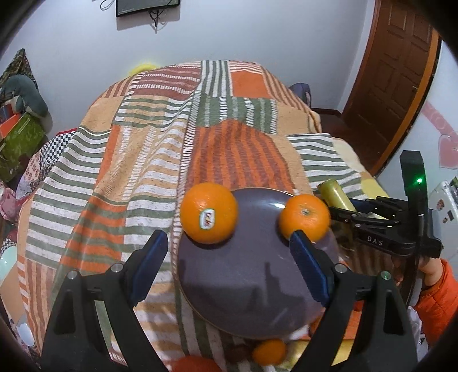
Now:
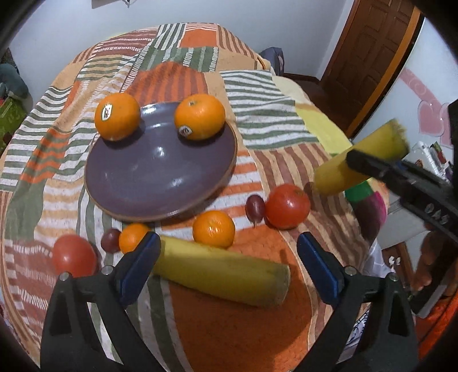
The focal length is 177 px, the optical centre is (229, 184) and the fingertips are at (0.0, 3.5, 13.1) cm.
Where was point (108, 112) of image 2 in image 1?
[209, 219]
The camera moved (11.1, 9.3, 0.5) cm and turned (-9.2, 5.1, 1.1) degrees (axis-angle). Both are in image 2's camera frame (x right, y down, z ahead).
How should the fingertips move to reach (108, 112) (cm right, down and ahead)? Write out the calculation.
Same point in image 1: (209, 219)
Lens distortion: too large to triangulate
Estimated depth ≈ 16.1 cm
Right of the camera ≈ -14.6 cm
Down from the camera ≈ -8.6 cm
Offset = (right, down, depth) - fingertips = (-14.6, -8.6, 16.1) - (0.0, 3.5, 13.1) = (-14.6, -12.1, 3.0) cm
Between the fingers? no
